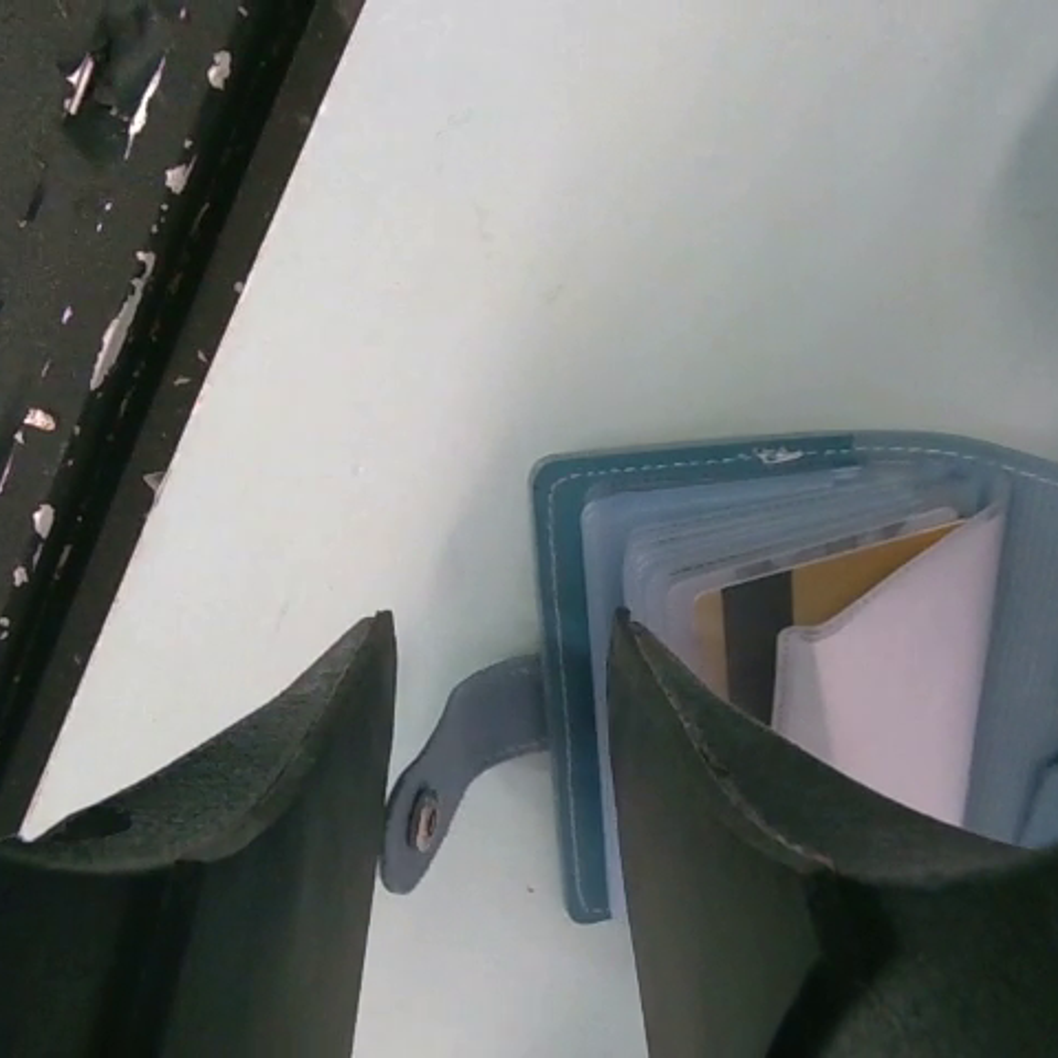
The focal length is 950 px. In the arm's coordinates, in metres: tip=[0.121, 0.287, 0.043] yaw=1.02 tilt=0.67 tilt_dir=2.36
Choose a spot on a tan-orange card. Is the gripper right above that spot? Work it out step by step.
Tan-orange card: at (834, 591)
Spot straight below the gripper: (467, 575)
Gap right in the image ≈ 0.060 m
Gap up in the image ≈ 0.003 m
Image right, in the arm's axes = (cos(yaw), sin(yaw)) = (cos(1.02), sin(1.02)) = (0.523, 0.852)
Image up, in the arm's axes = (-sin(yaw), cos(yaw)) = (-0.852, 0.523)
Move = gap right × image right + gap up × image up = 0.060 × (0.523, 0.852) + 0.003 × (-0.852, 0.523) = (0.029, 0.053) m
Goal = tip + move = (0.121, 0.287) + (0.029, 0.053) = (0.150, 0.340) m
Length of the move = √(0.029² + 0.053²) = 0.060 m
Lined up (within 0.02 m)? 0.060 ≥ 0.02, so no
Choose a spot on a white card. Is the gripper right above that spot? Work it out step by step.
White card: at (889, 684)
Spot straight below the gripper: (467, 575)
Gap right in the image ≈ 0.073 m
Gap up in the image ≈ -0.015 m
Image right, in the arm's axes = (cos(yaw), sin(yaw)) = (cos(1.02), sin(1.02)) = (0.523, 0.852)
Image up, in the arm's axes = (-sin(yaw), cos(yaw)) = (-0.852, 0.523)
Move = gap right × image right + gap up × image up = 0.073 × (0.523, 0.852) + (-0.015) × (-0.852, 0.523) = (0.051, 0.054) m
Goal = tip + move = (0.121, 0.287) + (0.051, 0.054) = (0.172, 0.341) m
Length of the move = √(0.051² + 0.054²) = 0.074 m
Lined up (within 0.02 m)? 0.074 ≥ 0.02, so no
